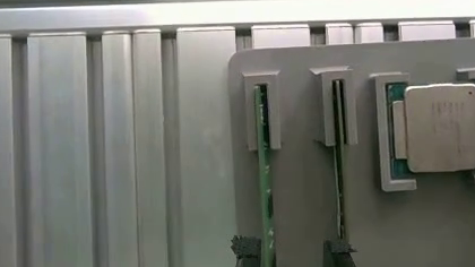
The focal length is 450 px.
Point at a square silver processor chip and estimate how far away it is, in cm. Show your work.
Pixel: (441, 111)
Edge pixels: (441, 84), (445, 171)
Apparent span = sqrt((445 - 441)**2 + (171 - 84)**2) = 87 px
Real span ~ 4.3 cm
Depth = focal length * real span / apparent span = 450 * 4.3 / 87 = 22.2 cm
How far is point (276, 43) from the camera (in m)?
0.238
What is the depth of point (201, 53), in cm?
23.7
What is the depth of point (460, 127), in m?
0.219
